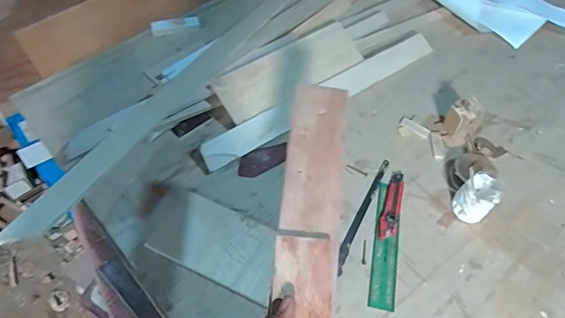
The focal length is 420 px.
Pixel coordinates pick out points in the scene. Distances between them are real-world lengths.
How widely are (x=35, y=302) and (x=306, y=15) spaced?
129.1cm

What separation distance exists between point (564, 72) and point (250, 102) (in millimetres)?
824

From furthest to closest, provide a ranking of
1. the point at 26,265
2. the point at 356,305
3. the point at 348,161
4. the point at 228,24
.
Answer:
1. the point at 26,265
2. the point at 228,24
3. the point at 348,161
4. the point at 356,305

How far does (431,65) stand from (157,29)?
705 mm

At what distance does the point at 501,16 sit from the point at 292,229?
3.314ft

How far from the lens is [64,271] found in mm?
1458

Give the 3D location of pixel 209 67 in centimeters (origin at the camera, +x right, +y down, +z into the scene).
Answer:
(-16.1, -20.4, 93.1)

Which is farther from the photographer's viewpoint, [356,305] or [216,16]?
[216,16]

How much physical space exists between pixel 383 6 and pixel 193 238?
827mm

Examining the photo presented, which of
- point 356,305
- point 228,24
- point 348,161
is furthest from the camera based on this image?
point 228,24

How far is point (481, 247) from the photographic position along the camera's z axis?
2.641 feet

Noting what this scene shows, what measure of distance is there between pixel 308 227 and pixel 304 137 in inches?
4.13

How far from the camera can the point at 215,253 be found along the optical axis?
29.69 inches

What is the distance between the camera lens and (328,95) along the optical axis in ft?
1.684

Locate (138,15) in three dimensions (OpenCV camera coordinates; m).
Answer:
(-0.505, -0.503, 1.472)

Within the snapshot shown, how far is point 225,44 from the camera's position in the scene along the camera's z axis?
98.6 centimetres

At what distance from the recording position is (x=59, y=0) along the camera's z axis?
131.1 centimetres

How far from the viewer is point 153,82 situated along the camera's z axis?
98.8 centimetres

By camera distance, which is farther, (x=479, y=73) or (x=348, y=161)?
(x=479, y=73)

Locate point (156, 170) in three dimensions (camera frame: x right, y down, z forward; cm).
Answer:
(-26.0, 2.4, 86.4)

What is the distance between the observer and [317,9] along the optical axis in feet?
3.677

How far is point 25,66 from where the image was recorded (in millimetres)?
1362

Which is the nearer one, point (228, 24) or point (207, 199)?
point (207, 199)
